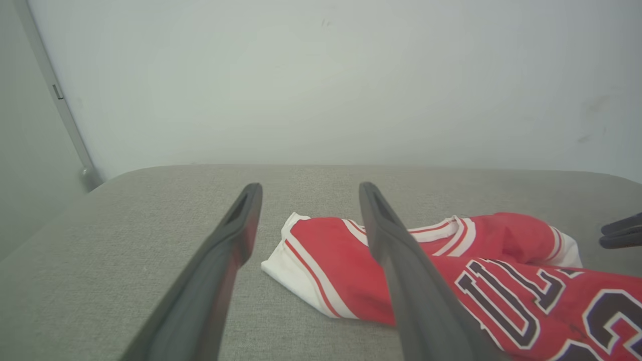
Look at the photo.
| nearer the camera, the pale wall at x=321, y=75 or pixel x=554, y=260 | Pixel x=554, y=260. |
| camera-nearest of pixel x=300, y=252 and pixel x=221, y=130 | Pixel x=300, y=252. |
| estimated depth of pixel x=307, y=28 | 20.8 inches. |
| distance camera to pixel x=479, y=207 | 13.8 inches. |
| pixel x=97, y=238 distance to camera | 11.2 inches. |
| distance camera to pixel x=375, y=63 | 22.2 inches. |
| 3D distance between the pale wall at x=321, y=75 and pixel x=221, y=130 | 11.4 inches. |
